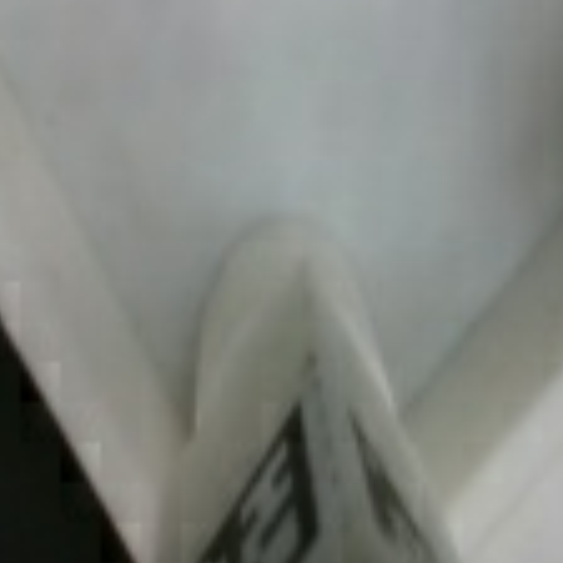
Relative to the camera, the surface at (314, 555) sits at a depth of 7.6cm.
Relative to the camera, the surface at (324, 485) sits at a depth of 8.1cm.
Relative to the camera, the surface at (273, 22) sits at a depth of 14.0cm.
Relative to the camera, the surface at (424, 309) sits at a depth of 15.1cm.
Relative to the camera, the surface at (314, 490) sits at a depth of 8.2cm.
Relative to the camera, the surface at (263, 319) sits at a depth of 11.8cm.
